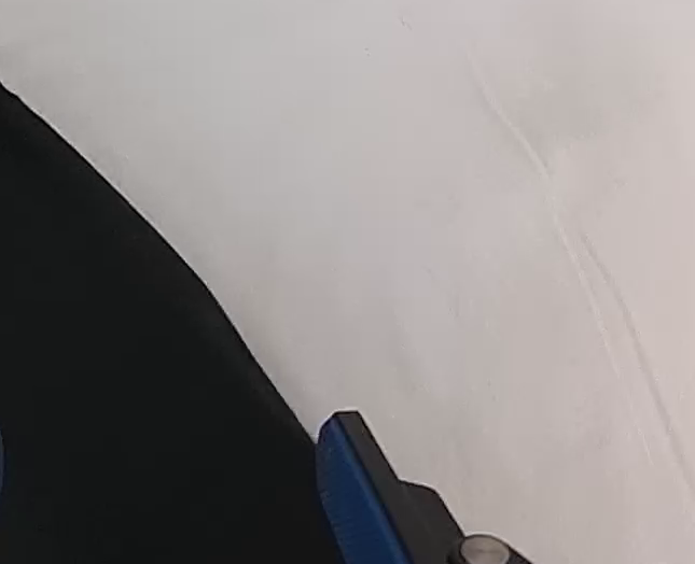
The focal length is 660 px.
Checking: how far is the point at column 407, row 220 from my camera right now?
Roughly 20.8 cm

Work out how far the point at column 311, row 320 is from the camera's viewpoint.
Roughly 18.8 cm

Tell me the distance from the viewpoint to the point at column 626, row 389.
Roughly 18.6 cm

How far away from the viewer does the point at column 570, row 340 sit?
Roughly 19.3 cm

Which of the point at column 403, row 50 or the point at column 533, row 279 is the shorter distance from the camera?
The point at column 533, row 279

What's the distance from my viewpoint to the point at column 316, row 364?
Roughly 18.2 cm

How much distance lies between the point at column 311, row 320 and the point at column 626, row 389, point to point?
Roughly 9.8 cm

